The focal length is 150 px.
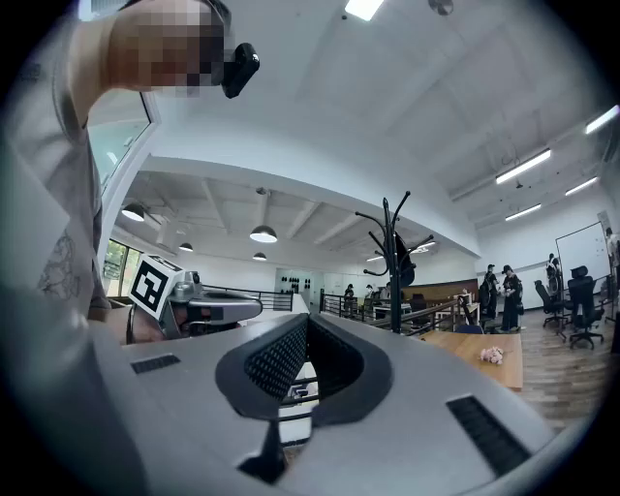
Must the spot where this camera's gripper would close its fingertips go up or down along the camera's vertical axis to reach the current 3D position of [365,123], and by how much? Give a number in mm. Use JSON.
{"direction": "up", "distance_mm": 1847}

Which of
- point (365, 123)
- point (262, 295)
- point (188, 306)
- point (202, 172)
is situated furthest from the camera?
point (262, 295)

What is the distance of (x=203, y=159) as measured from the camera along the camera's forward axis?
87.8 cm

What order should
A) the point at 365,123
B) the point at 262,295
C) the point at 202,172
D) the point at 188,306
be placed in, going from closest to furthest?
the point at 188,306
the point at 202,172
the point at 365,123
the point at 262,295

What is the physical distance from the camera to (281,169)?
112.0cm

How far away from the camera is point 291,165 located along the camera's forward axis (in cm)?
117.8

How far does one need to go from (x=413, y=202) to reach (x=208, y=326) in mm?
2441

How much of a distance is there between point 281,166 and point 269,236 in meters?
1.575

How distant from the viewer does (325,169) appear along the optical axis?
1.340 metres

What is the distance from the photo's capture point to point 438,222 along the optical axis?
2.034 meters

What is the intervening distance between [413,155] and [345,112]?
1492 millimetres

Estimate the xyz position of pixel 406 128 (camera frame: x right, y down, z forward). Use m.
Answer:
(1.483, -1.795, 1.654)

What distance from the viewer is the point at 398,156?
216.0 cm

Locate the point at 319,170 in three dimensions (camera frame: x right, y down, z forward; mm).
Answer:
(83, -707, 1298)

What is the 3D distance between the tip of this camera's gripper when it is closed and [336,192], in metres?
1.307

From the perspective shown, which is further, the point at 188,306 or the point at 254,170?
the point at 254,170

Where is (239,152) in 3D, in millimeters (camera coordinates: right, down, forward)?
(-579, -753, 1013)

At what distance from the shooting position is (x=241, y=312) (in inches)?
7.09

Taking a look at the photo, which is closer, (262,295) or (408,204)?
(408,204)

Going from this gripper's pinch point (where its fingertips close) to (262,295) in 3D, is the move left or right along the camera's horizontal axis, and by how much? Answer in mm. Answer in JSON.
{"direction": "left", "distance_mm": 1998}

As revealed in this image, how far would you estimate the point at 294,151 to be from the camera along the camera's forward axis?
4.111 ft

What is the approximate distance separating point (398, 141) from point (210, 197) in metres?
4.172

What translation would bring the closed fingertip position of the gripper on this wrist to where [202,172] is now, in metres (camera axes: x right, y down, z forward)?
(-0.882, -0.645, 0.869)

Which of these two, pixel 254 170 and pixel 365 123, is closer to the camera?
pixel 254 170

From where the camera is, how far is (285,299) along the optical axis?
19.928 ft

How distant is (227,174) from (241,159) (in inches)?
6.89

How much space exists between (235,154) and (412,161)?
2.925 metres
